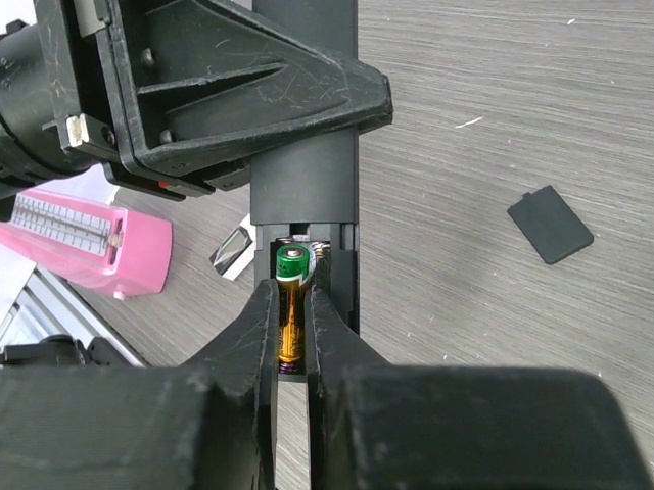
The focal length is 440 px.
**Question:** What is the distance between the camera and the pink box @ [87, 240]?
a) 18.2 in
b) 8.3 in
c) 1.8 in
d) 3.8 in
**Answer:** a) 18.2 in

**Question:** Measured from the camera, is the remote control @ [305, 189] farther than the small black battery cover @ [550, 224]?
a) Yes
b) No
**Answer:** b) No

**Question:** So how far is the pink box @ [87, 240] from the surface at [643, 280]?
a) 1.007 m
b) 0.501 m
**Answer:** b) 0.501 m

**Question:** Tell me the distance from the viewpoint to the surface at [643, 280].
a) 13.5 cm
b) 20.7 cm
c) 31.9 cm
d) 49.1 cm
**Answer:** c) 31.9 cm

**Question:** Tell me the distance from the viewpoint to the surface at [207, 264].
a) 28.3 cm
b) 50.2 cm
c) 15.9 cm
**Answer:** b) 50.2 cm

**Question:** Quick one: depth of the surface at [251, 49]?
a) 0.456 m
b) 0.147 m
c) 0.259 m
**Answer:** b) 0.147 m

